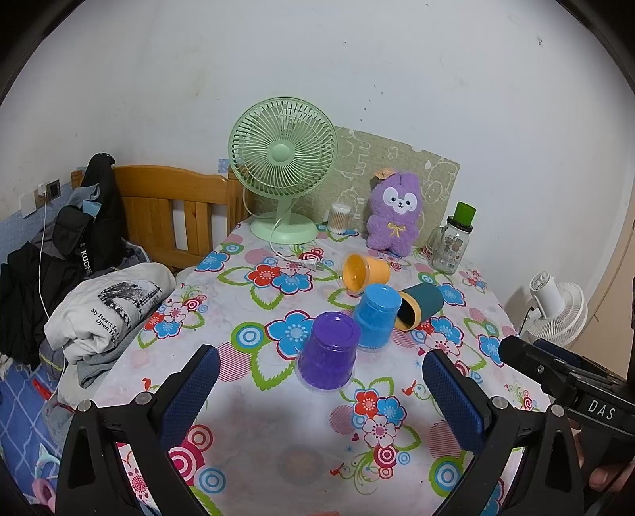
Compared with the teal cup at <421, 305>, which side is the green fan on in the image, left or right?
Left.

Does the blue cup at <376, 318> measure more than 10 centimetres in width?
No.

Pretend the robot grabs the green fan and brings it to the purple plush toy. Does the gripper carry it left or right in the frame?
Right.

To get to the orange cup at <363, 272>, what vertical direction in the photo does the purple cup at <329, 354> need to move in?
Up.

Judging by depth from the camera, is the purple plush toy farther or closer than the purple cup at <329, 354>?
Farther.

Imagine the robot picked up the orange cup at <363, 272> and placed it at the purple cup at <329, 354>. Would it have moved the object closer to the camera or farther from the camera?
Closer.

Is the purple cup at <329, 354> too wide for the jaws at an opening of 4 centimetres?
Yes.

